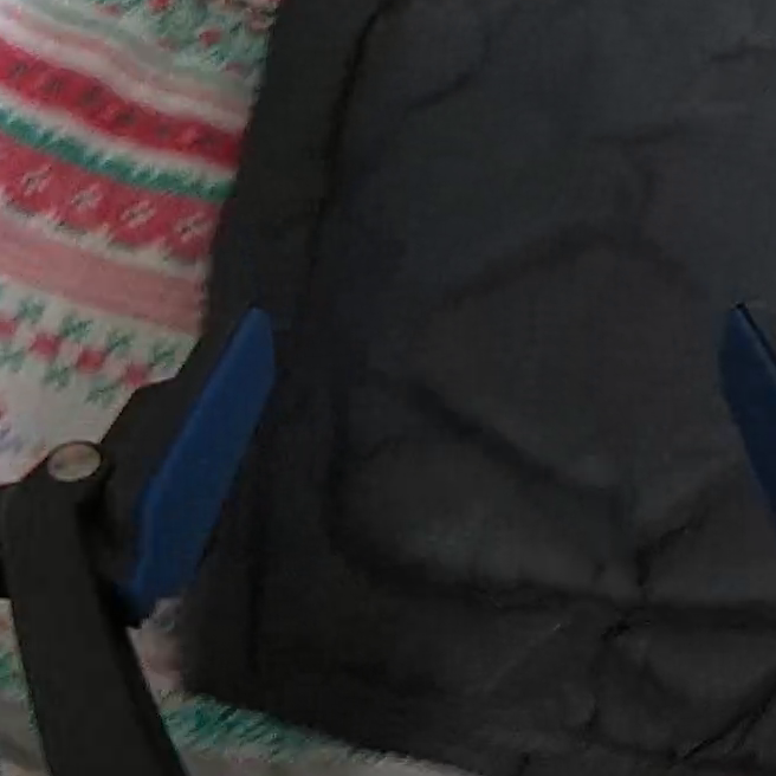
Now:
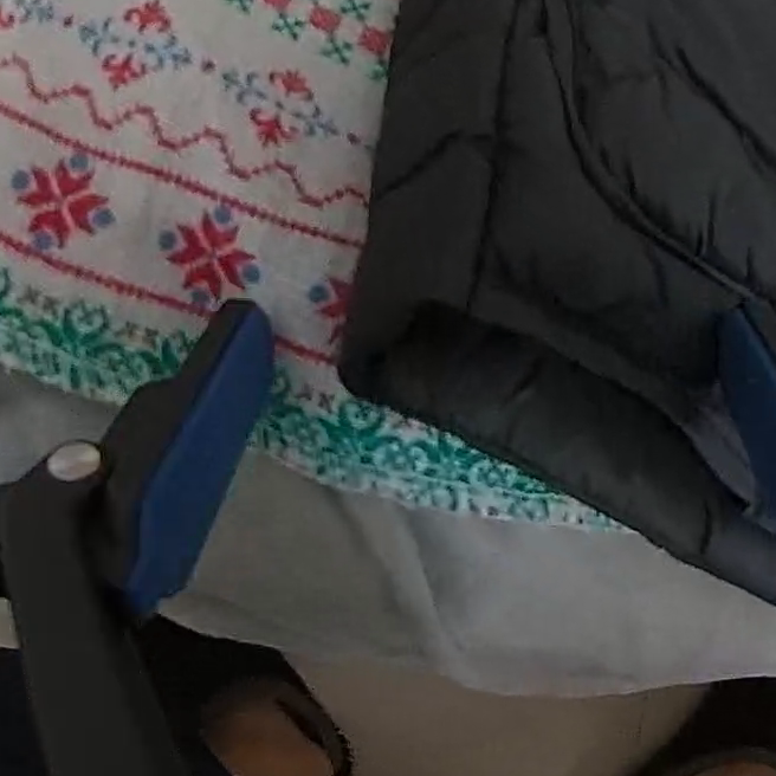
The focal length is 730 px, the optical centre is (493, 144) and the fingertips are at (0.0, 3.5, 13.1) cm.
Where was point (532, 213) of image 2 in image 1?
[296, 596]
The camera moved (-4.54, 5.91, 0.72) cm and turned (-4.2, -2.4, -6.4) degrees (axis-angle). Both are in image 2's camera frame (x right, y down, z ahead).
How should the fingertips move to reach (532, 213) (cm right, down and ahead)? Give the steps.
Same point in image 1: (296, 596)
Lens distortion: too large to triangulate
Depth by eye ≈ 12.2 cm
Right of the camera = (x − centre x) × depth / focal length = (532 − 493) × 12.2 / 730 = 0.7 cm
Down from the camera = (y − centre y) × depth / focal length = (213 − 144) × 12.2 / 730 = 1.2 cm
From the fingertips = (right, down, depth) − fingertips = (0.7, 1.2, 12.2) − (0.0, 3.5, 13.1) = (0.7, -2.3, -0.9) cm
Between the fingers? no
